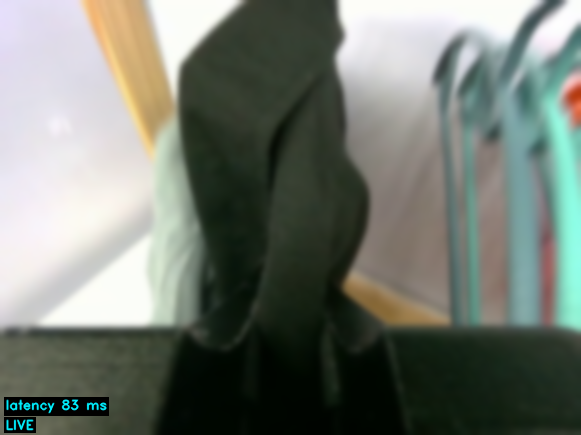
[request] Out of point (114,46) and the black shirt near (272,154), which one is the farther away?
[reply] point (114,46)
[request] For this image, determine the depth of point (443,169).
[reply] 447 mm
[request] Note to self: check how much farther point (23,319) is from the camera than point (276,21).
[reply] 507 mm
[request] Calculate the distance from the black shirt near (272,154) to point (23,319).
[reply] 725 mm
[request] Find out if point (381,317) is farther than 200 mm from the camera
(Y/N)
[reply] N
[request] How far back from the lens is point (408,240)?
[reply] 558 mm
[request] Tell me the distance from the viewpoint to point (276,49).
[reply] 110 mm
